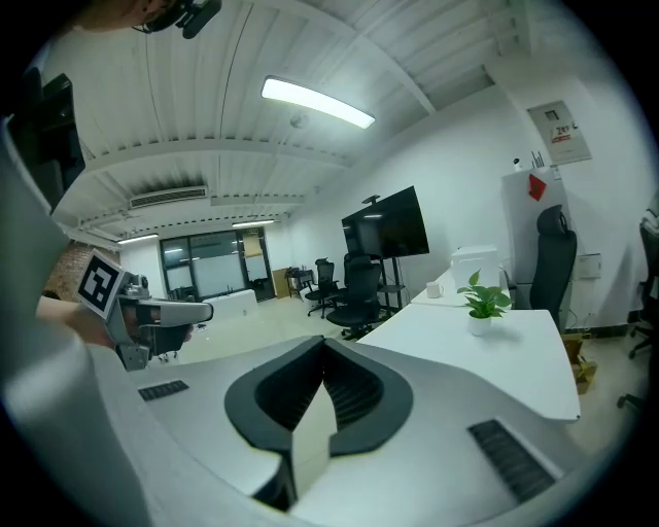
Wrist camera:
which is deeper the spot at pixel (192, 285) or the spot at pixel (410, 152)
1: the spot at pixel (192, 285)
2: the spot at pixel (410, 152)
Answer:
1
is the spot at pixel (323, 351) closer than 0.5 ft to the camera
1: No
2: Yes
Answer:
2
Does the spot at pixel (248, 283) fall at a range of less than 9 ft from the camera?
1: No
2: Yes
Answer:
1
From this vantage point, how far off is the spot at pixel (276, 311)?
1: 12.5 ft
2: 27.2 ft
3: 18.4 ft
Answer:
1
I'm wondering how far the spot at pixel (423, 241) is from the spot at pixel (256, 130).
1: 7.9 ft
2: 13.6 ft
3: 4.6 ft
Answer:
1
